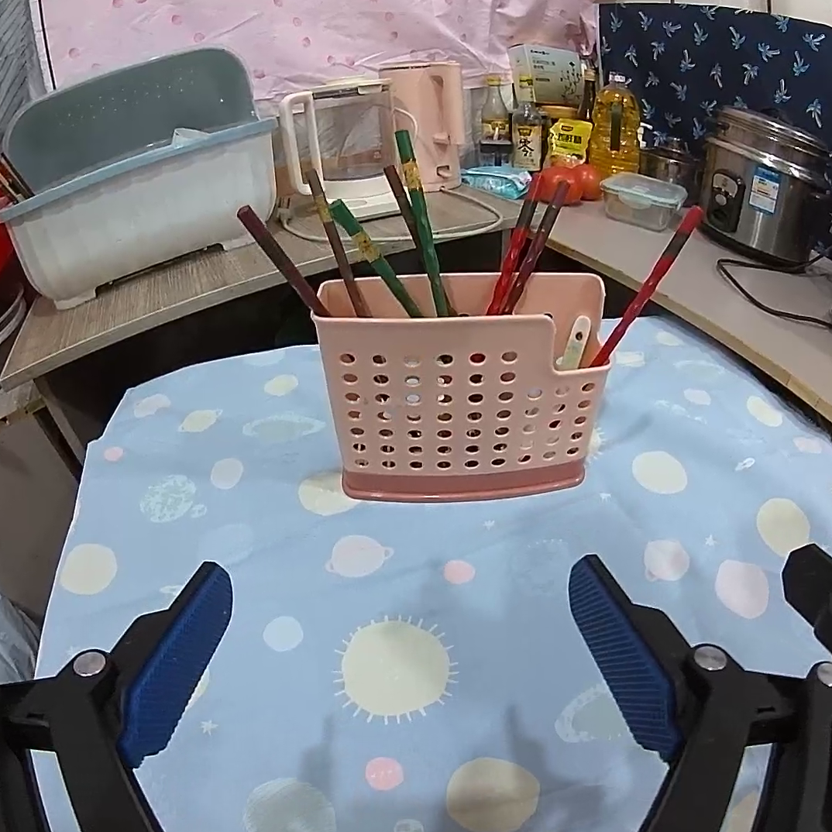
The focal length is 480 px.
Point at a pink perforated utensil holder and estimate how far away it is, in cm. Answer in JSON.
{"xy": [441, 407], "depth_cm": 29.3}
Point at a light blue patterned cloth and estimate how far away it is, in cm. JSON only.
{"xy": [402, 742], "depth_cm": 21.4}
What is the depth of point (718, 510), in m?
0.306
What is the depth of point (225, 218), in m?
0.578
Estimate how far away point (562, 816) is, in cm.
17.2
